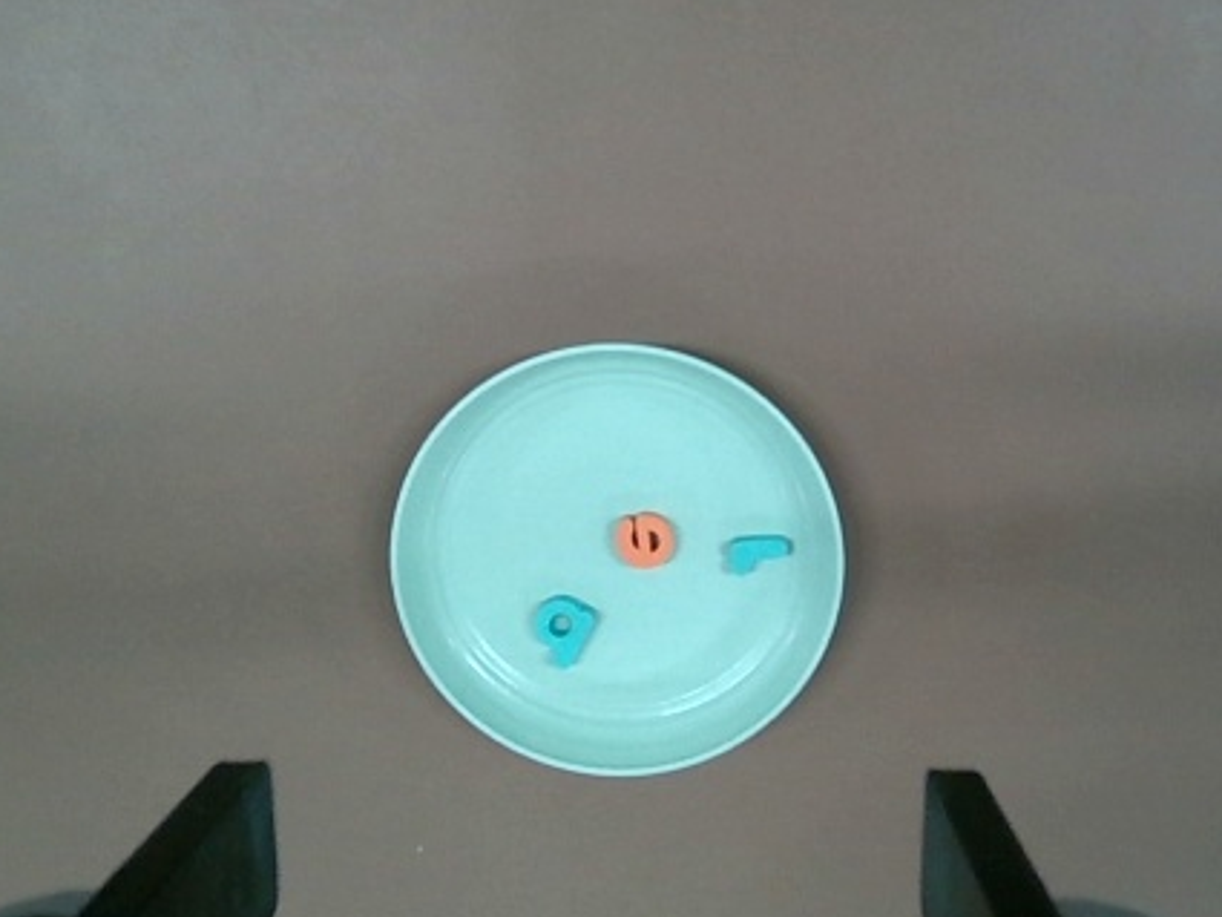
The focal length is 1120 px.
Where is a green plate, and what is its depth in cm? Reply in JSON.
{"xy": [576, 441], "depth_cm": 49.4}
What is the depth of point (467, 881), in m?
0.548
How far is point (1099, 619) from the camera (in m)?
0.508
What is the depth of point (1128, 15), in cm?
45.8
